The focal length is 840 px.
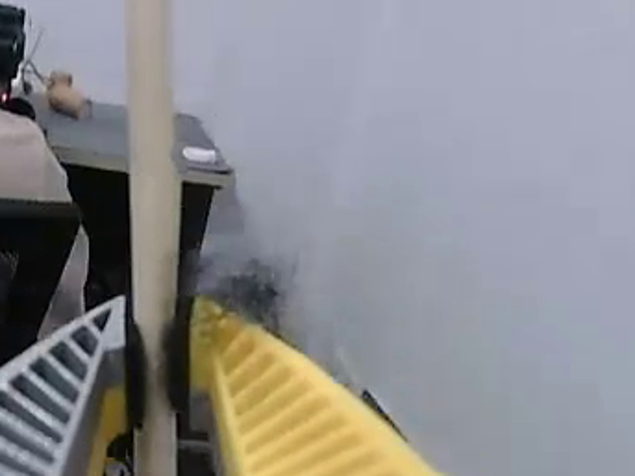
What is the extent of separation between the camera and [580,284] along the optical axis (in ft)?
3.823

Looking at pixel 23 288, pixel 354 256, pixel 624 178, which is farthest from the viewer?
pixel 354 256

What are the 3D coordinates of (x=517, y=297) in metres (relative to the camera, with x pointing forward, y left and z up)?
(1.278, -0.283, -0.082)

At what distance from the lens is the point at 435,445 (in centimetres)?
143.2

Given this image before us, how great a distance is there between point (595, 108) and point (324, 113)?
0.816 meters

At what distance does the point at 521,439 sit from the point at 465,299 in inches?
9.65

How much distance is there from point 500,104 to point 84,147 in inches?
32.40

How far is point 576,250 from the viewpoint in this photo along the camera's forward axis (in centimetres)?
117.6

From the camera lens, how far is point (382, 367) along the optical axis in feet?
5.331

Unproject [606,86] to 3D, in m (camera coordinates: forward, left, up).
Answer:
(1.163, -0.376, 0.202)

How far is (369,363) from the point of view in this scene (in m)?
1.674

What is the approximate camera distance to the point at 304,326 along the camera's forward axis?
197.6 cm

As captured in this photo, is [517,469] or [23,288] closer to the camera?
[23,288]

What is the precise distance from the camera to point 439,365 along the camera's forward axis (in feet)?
4.752

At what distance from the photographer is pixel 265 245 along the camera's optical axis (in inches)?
78.15

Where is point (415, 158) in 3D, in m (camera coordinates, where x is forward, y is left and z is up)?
(1.602, -0.181, 0.149)

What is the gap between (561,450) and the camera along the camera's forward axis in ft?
3.810

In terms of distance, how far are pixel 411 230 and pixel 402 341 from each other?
20.0 cm

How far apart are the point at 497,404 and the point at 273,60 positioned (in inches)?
37.64

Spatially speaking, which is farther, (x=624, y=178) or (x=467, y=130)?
(x=467, y=130)

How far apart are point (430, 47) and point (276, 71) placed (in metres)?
0.435

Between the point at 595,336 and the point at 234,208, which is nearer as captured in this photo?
the point at 595,336

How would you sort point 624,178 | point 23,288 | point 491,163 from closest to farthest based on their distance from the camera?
point 23,288
point 624,178
point 491,163
